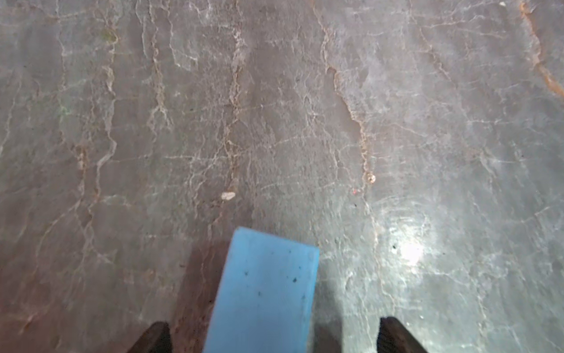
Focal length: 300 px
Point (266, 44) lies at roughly 15.5 cm from the camera.
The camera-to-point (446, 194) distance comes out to 13.9 cm.
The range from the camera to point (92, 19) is 14.8 cm.
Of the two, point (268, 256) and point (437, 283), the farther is point (437, 283).
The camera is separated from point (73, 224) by 11.8 cm.
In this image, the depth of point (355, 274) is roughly 12.4 cm.
